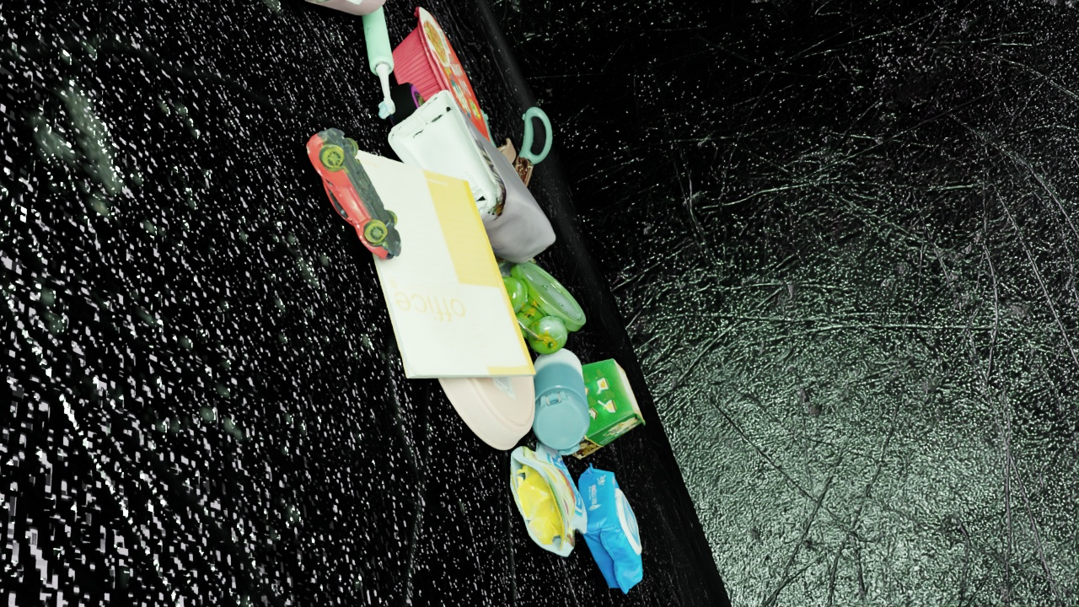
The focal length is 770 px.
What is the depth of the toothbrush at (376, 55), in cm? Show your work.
Opposite edges: (372, 12), (391, 115)
True size across the view ≈ 11.6 cm
Apparent size = √((391 − 372)² + (115 − 12)²) = 105 px
Distance = focal length × true size / apparent size = 770 × 11.6 / 105 = 85.1 cm
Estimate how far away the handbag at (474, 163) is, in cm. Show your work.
Opposite edges: (413, 112), (538, 255)
True size across the view ≈ 20.9 cm
Apparent size = √((538 − 413)² + (255 − 112)²) = 190 px
Distance = focal length × true size / apparent size = 770 × 20.9 / 190 = 84.7 cm
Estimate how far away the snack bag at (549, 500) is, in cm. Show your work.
Opposite edges: (521, 446), (567, 557)
True size across the view ≈ 12.2 cm
Apparent size = √((567 − 521)² + (557 − 446)²) = 120 px
Distance = focal length × true size / apparent size = 770 × 12.2 / 120 = 78.3 cm
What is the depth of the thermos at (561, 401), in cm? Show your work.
Opposite edges: (565, 349), (561, 454)
True size across the view ≈ 12.0 cm
Apparent size = √((565 − 561)² + (454 − 349)²) = 105 px
Distance = focal length × true size / apparent size = 770 × 12.0 / 105 = 88.0 cm
